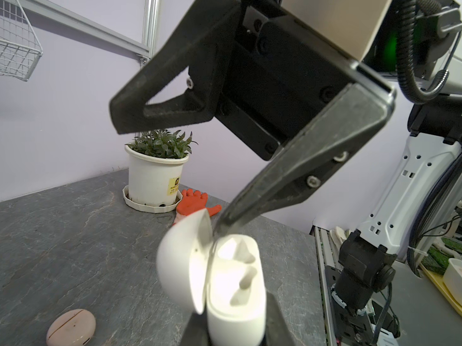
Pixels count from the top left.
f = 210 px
**Reading the photo right to left like a line of Arabic text, do you come to the potted plant before or after the photo's centre?
a. after
b. before**
a. after

**If one arm comes in from the left edge of the photo and another from the right, which arm is nearer to the potted plant, right or left?
a. right
b. left**
b. left

